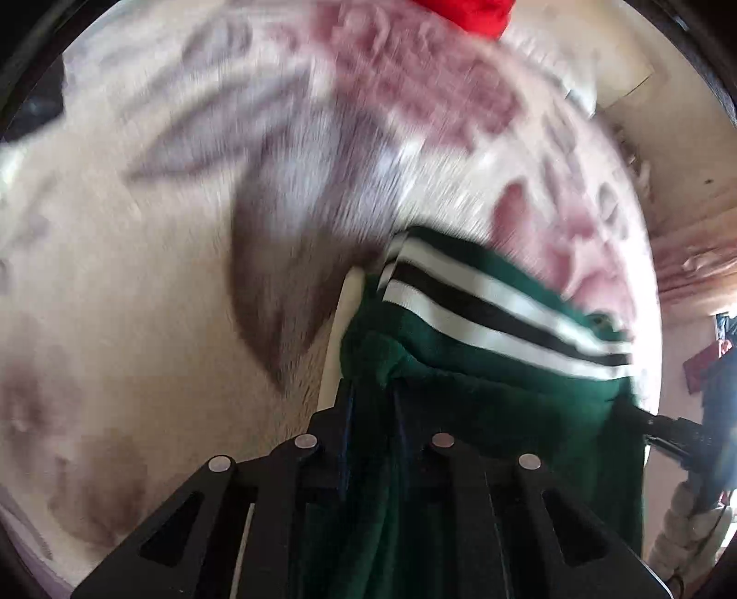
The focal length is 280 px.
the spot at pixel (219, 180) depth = 0.164 metres.
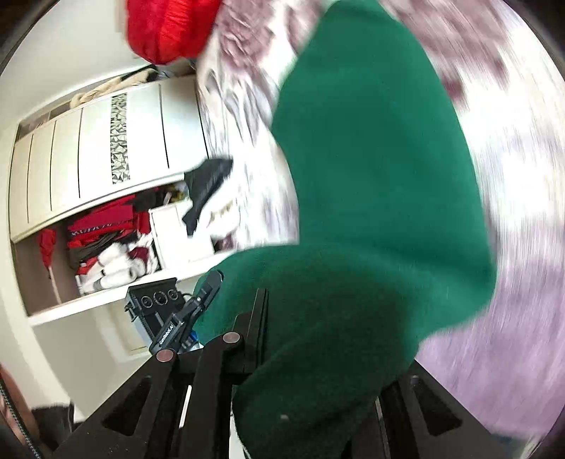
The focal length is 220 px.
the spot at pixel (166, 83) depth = 1.017 metres.
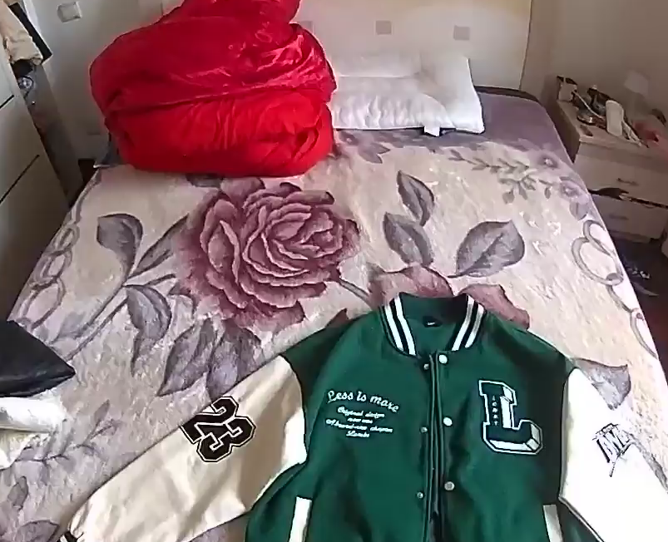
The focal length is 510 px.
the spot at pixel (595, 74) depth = 1.674 metres.
